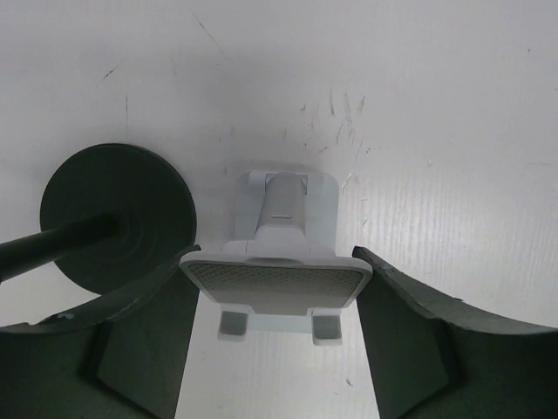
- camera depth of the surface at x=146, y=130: 24.5 centimeters
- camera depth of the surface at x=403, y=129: 23.6 centimeters
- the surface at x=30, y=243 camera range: 16.3 centimeters
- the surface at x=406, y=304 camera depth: 8.5 centimeters
